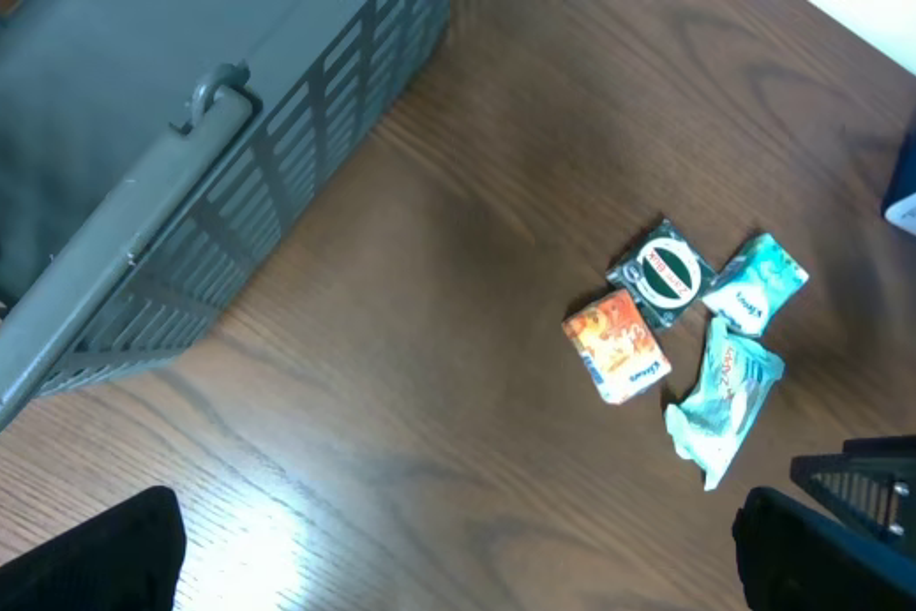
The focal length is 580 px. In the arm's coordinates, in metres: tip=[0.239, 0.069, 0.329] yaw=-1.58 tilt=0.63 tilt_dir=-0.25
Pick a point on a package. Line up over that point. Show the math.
Package: pixel (710, 421)
Where the gripper would land: (373, 430)
Offset right in the picture ≈ 0.256 m
Offset up in the picture ≈ 0.009 m
Picture right, in the arm's axes = (cos(yaw), sin(yaw)) = (cos(-1.58), sin(-1.58)) = (-0.009, -1.000)
Picture up, in the arm's axes = (-sin(yaw), cos(yaw)) = (1.000, -0.009)
Move = offset right × picture right + offset up × picture up = 0.256 × (-0.009, -1.000) + 0.009 × (1.000, -0.009) = (0.007, -0.256) m
Target = tip + move = (0.239, 0.069) + (0.007, -0.256) = (0.246, -0.187) m
Distance to move = √(0.007² + (-0.256)²) = 0.256 m
Lined up before the move (within 0.02 m)? 0.256 ≥ 0.02, so no
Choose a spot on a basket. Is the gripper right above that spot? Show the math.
Basket: pixel (71, 264)
Where the gripper would land: (373, 430)
Offset right in the picture ≈ -0.089 m
Offset up in the picture ≈ 0.053 m
Picture right, in the arm's axes = (cos(yaw), sin(yaw)) = (cos(-1.58), sin(-1.58)) = (-0.009, -1.000)
Picture up, in the arm's axes = (-sin(yaw), cos(yaw)) = (1.000, -0.009)
Move = offset right × picture right + offset up × picture up = -0.089 × (-0.009, -1.000) + 0.053 × (1.000, -0.009) = (0.054, 0.089) m
Target = tip + move = (0.239, 0.069) + (0.054, 0.089) = (0.293, 0.158) m
Distance to move = √(0.054² + 0.089²) = 0.104 m
Lined up (within 0.02 m)? 0.104 ≥ 0.02, so no
